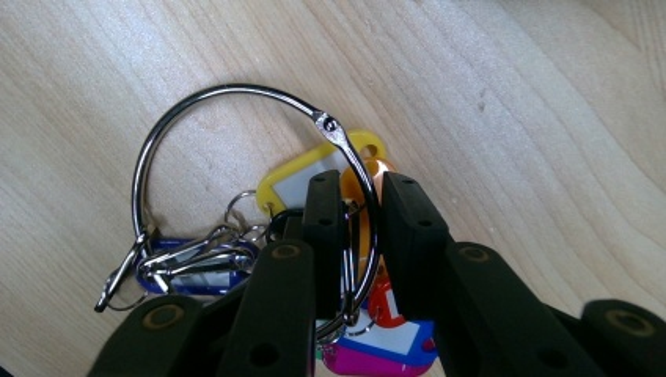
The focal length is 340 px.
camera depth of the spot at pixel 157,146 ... 12 cm
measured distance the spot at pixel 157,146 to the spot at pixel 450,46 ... 10 cm
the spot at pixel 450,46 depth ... 11 cm
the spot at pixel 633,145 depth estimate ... 12 cm
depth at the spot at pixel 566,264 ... 14 cm
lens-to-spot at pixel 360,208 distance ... 10 cm
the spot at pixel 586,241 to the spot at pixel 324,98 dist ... 12 cm
